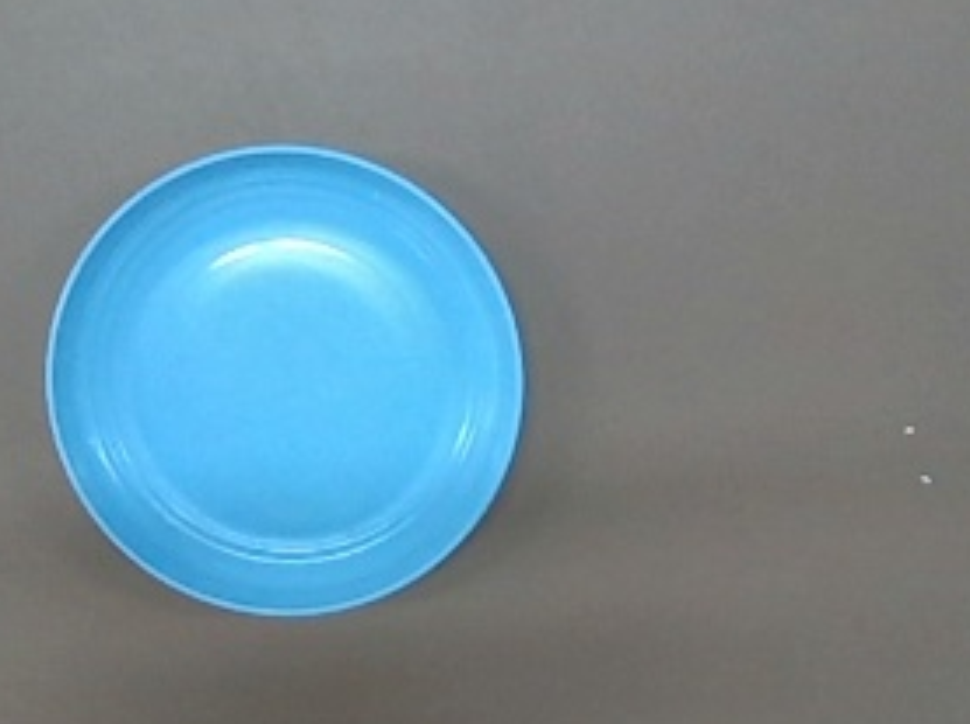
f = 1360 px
Prompt: Does the width of the blue plate @ <281, 365> exceed 0.085 m?
Response: yes

Prompt: Looking at this photo, what's the depth of the blue plate @ <281, 365>? I need it in m. Round it.
Response: 0.58 m

